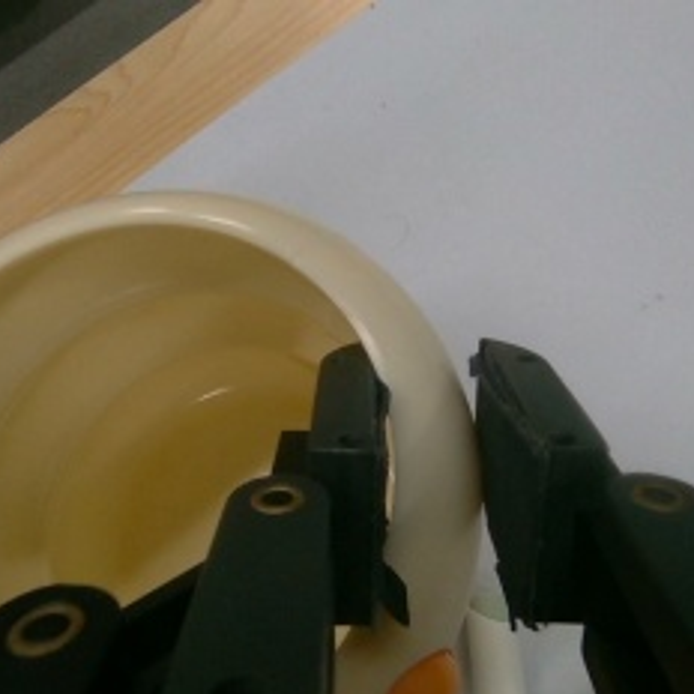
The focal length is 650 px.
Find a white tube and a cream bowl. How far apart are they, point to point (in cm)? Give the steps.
White tube: at (498, 680), depth ~ 16.6 cm
Cream bowl: at (100, 444), depth ~ 16.7 cm
Difference in the image plane ~ 11.9 cm
Depth difference = 16.7 - 16.6 = 0.1 cm
Straight-line distance = sqrt(difference in the image plane**2 + depth difference**2) = sqrt(11.9**2 + 0.1**2) = 11.9 cm
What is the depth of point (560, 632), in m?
0.168
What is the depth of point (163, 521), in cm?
17.0
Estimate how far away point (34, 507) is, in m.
0.156
